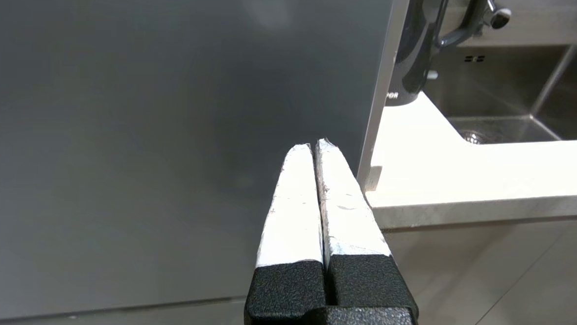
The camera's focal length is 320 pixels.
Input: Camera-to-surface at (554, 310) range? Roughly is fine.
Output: 26 inches.
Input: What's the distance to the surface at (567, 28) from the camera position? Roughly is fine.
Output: 32 inches.
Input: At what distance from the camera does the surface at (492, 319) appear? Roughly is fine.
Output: 26 inches.
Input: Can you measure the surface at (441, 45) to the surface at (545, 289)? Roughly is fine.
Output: 19 inches.
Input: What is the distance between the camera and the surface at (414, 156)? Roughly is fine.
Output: 17 inches.
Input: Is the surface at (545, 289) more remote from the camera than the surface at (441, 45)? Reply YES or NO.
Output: YES.
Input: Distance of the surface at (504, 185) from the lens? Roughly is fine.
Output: 16 inches.
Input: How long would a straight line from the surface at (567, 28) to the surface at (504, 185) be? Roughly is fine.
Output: 28 inches.
